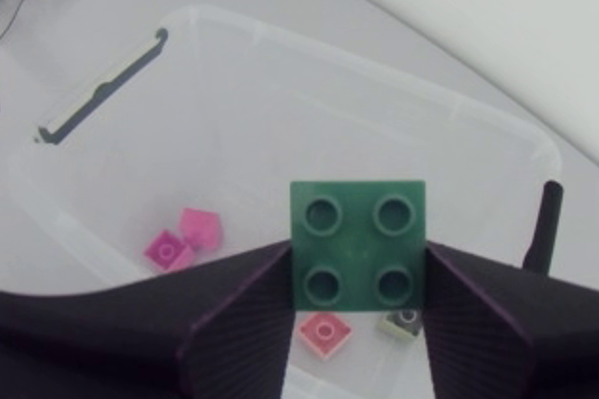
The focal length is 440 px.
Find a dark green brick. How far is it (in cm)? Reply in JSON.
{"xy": [359, 231], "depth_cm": 9.7}
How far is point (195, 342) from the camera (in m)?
0.04
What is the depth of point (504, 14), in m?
0.50
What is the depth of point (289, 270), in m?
0.09
